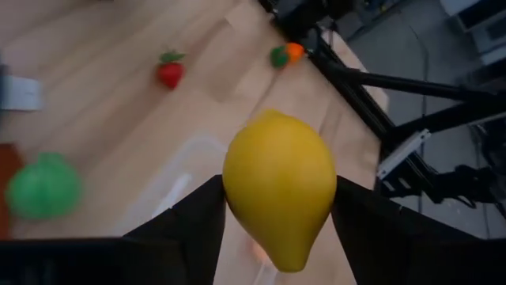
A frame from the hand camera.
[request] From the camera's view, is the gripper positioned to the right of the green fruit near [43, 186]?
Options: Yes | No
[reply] Yes
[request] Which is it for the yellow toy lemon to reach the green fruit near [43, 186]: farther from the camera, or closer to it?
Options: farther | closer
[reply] farther
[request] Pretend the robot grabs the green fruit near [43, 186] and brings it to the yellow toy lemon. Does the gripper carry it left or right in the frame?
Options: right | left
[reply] right
